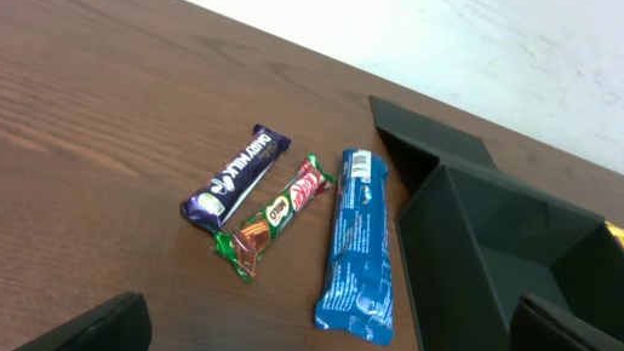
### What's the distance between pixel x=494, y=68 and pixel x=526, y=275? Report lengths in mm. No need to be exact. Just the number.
387

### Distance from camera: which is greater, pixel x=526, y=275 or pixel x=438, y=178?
pixel x=526, y=275

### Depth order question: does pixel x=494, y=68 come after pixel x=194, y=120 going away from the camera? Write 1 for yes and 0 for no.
1

